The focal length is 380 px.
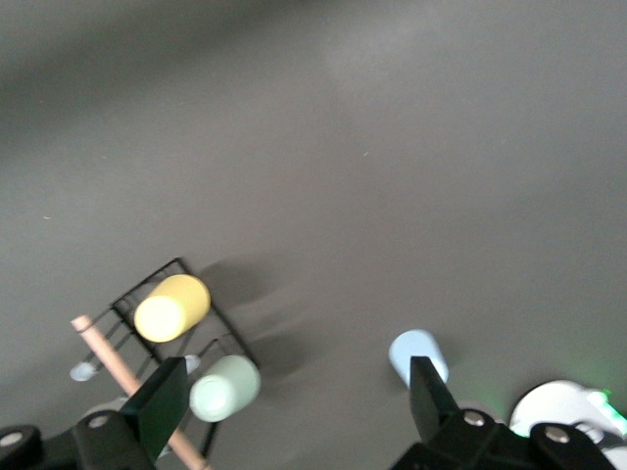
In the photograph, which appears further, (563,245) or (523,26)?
(563,245)

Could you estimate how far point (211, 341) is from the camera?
617 millimetres

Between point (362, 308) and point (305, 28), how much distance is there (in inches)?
17.09

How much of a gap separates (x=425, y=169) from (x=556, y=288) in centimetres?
30.9

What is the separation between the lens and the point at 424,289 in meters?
0.622

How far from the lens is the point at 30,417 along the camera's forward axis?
0.624 m

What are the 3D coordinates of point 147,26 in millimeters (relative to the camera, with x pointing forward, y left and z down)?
(526, 236, -294)

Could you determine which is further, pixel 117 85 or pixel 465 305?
pixel 465 305

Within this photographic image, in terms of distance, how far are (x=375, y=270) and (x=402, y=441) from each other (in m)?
0.323

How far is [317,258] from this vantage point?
60.2cm

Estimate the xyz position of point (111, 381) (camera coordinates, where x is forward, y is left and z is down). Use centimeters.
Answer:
(62.1, 33.9, 24.0)

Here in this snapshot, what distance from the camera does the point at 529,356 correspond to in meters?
0.657

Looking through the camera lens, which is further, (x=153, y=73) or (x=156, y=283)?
(x=156, y=283)

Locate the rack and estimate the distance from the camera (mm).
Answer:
(121, 306), 597 mm

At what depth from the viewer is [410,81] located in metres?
0.560

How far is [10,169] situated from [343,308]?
1.781 feet

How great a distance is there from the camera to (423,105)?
0.567m

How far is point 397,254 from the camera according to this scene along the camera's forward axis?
608 mm
